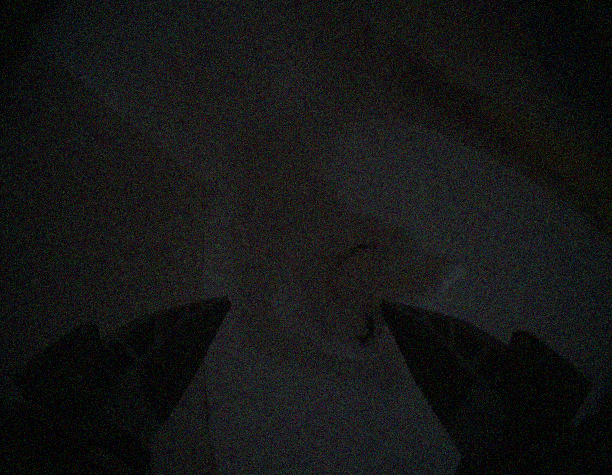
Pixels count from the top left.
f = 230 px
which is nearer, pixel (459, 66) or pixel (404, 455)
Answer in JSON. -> {"result": "pixel (404, 455)"}
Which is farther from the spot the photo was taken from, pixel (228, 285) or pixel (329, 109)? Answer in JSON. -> {"result": "pixel (329, 109)"}
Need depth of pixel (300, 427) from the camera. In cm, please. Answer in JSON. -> {"result_cm": 15.2}
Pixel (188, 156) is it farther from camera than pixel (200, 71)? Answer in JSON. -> {"result": true}
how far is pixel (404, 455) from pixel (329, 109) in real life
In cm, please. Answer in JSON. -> {"result_cm": 40.1}
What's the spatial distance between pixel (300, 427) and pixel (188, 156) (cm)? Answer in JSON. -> {"result_cm": 43.8}
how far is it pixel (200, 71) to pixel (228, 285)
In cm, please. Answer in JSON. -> {"result_cm": 32.5}
